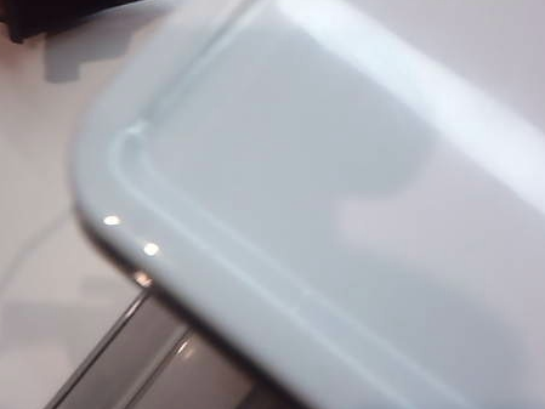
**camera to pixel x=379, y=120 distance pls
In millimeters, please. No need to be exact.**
275 millimeters

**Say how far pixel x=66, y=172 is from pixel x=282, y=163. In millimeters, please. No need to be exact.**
114 millimeters

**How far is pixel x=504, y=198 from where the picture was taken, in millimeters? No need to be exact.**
257 millimeters

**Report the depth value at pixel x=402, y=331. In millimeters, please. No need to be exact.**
241 millimeters

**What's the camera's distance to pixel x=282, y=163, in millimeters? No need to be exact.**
274 millimeters

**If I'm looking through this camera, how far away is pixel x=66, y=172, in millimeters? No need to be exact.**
287 millimeters

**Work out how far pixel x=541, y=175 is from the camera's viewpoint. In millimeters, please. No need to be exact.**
258 millimeters

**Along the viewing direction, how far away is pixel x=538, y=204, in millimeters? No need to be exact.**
254 millimeters

